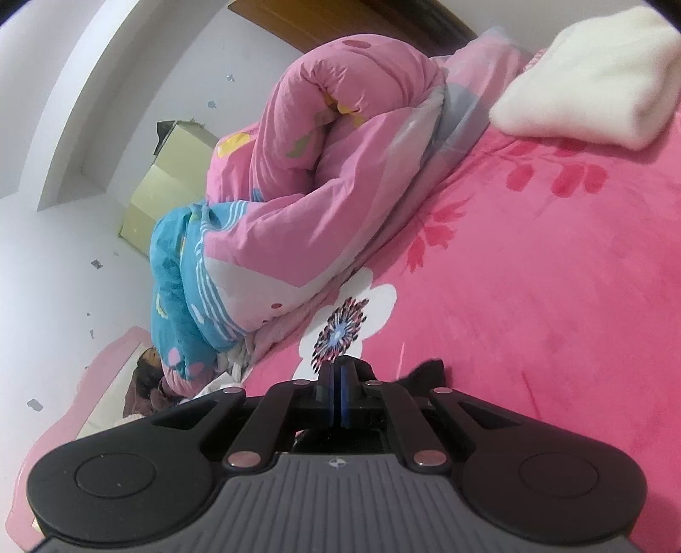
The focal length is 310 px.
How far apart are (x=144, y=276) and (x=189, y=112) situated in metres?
1.379

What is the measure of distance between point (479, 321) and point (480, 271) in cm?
6.1

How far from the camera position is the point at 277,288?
0.514m

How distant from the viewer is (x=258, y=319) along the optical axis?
23.69 inches

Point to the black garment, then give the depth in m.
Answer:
(428, 370), 0.232 m

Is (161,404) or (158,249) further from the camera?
(161,404)

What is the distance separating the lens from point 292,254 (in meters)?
0.460

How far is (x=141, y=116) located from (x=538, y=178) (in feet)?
9.728

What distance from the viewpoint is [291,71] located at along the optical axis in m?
0.404

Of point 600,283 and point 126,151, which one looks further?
point 126,151

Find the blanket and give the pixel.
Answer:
(553, 298)

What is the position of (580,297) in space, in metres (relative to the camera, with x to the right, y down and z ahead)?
(0.157, 0.003, 0.163)

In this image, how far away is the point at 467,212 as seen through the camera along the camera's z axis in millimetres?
357

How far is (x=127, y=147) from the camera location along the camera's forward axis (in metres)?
2.164

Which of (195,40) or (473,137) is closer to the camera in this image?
(473,137)

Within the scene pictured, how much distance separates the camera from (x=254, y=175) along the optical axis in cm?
54.6

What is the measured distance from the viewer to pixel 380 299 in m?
0.421

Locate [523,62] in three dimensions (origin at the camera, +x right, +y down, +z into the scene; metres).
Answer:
(0.358, -0.443, 0.414)

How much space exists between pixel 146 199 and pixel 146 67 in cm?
126.3
